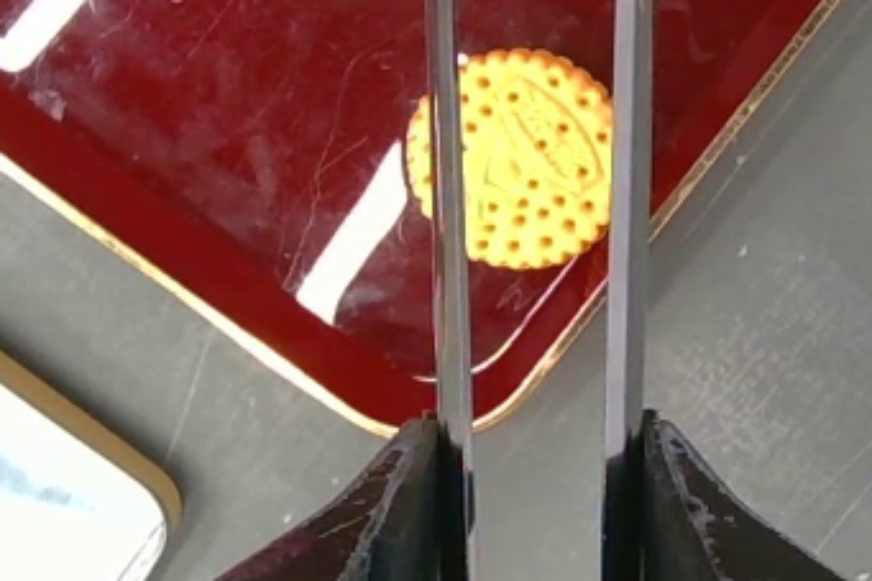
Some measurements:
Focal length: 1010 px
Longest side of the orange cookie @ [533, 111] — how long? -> 4.6 cm
